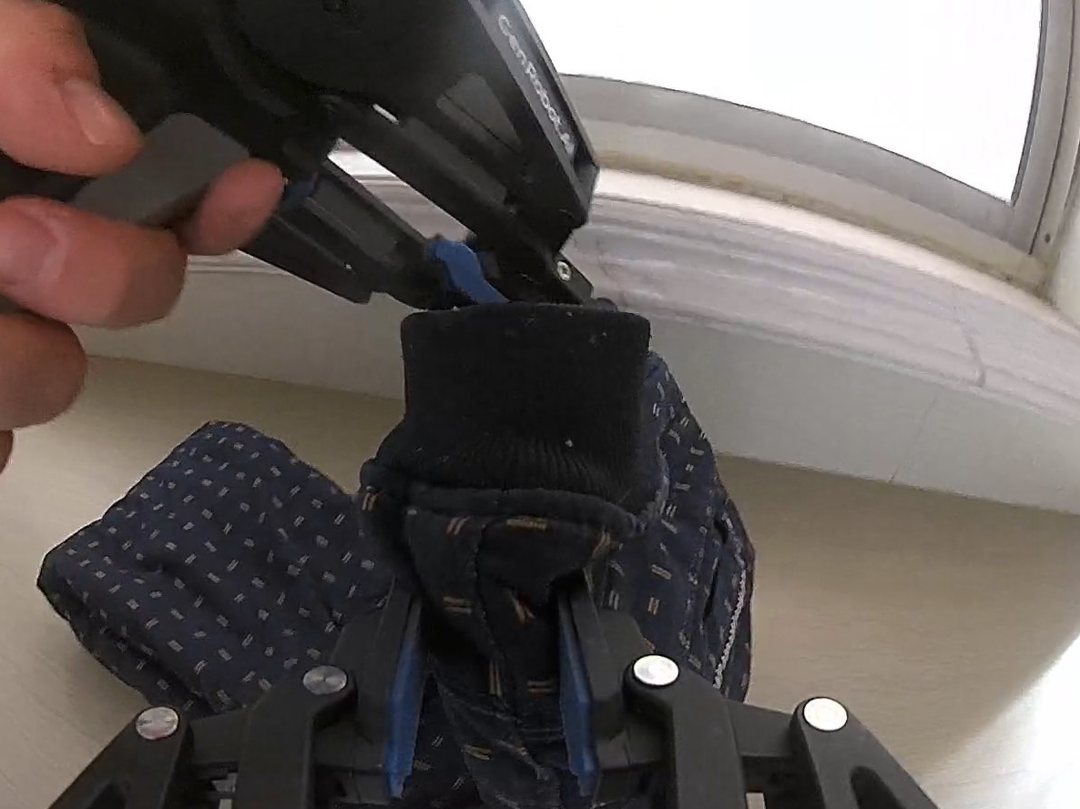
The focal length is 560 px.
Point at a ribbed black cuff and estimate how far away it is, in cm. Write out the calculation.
Pixel: (519, 395)
Endpoints: (506, 488), (524, 304)
Apparent size = √((524 − 506)² + (488 − 304)²) = 185 px
Actual size ≈ 3.1 cm
Distance = focal length × actual size / apparent size = 560 × 3.1 / 185 = 9.4 cm
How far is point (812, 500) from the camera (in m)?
0.37
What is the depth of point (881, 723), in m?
0.23
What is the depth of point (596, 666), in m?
0.08
